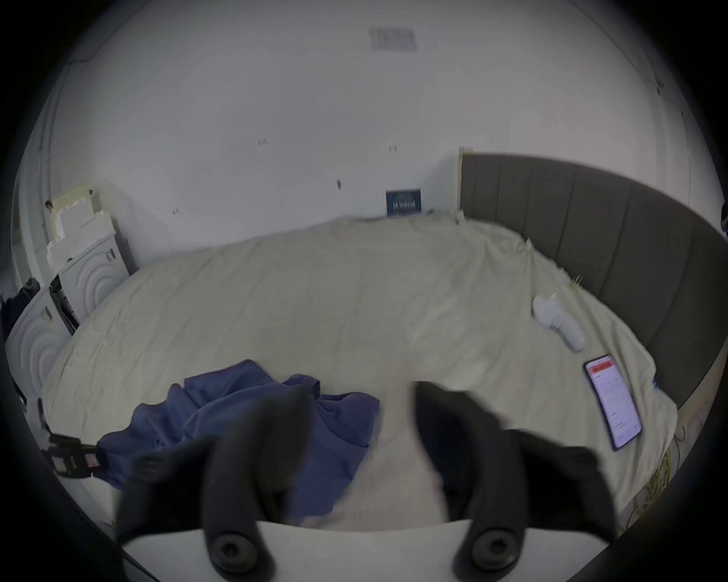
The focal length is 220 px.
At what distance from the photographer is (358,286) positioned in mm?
449

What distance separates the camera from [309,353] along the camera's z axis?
31.6cm

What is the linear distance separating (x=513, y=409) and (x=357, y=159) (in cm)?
104.6

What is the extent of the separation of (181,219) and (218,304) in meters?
0.965

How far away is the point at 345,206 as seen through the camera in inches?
39.24

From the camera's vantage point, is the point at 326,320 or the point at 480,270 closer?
the point at 326,320

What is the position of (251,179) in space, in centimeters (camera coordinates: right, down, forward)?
(-55.2, -55.2, 87.4)

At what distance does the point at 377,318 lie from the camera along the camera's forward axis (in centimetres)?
36.3

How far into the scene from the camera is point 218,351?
323mm

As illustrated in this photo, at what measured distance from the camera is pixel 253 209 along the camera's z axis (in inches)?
37.60

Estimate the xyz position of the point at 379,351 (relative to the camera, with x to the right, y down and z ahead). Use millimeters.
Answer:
(23, 88, 308)

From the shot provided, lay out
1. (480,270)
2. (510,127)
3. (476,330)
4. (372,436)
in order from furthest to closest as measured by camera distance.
(510,127)
(480,270)
(476,330)
(372,436)

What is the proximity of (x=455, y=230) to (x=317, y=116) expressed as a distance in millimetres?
789

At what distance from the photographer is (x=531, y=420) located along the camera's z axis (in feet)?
0.588

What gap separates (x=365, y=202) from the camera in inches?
39.20

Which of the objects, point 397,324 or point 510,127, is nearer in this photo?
point 397,324

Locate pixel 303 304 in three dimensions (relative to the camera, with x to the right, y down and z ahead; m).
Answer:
(-0.122, 0.025, 0.418)

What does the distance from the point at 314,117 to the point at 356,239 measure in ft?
2.149

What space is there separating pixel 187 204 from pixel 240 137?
0.487m

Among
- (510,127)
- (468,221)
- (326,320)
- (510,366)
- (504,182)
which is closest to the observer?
(510,366)

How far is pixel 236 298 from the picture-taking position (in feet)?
1.520

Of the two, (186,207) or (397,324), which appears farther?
(186,207)

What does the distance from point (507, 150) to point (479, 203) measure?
1.792 ft
